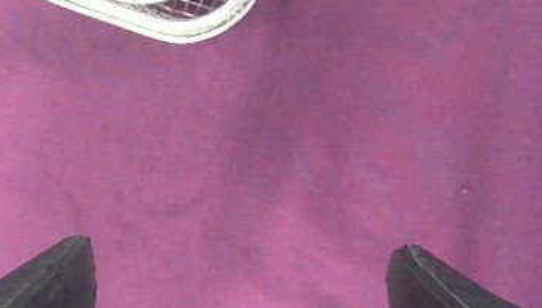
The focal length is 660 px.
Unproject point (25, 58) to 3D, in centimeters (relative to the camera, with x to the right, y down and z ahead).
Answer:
(-10.1, -3.9, 27.0)

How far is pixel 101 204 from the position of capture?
27.5 cm

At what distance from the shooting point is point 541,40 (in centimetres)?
25.8

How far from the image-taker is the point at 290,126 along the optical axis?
26.7 cm

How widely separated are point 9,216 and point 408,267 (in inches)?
7.90

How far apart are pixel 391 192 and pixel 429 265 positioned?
0.470ft

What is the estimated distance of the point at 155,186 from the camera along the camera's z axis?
0.273 m

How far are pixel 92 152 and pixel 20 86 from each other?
0.132 ft

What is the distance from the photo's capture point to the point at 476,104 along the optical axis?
0.261 m

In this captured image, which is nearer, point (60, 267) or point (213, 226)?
point (60, 267)

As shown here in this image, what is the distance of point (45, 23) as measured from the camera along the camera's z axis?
268mm

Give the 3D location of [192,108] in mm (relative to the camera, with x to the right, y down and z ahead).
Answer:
(-32, -18, 268)

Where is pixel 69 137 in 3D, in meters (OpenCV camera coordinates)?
(-0.084, -0.007, 0.273)

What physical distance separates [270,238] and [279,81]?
0.209 feet

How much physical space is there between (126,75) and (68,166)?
0.148ft

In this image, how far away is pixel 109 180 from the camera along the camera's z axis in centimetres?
27.3

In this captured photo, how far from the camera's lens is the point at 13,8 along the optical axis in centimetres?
26.8

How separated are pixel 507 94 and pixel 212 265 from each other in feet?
0.448

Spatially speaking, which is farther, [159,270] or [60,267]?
[159,270]

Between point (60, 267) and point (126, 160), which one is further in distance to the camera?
point (126, 160)

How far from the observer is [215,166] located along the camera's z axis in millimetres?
270
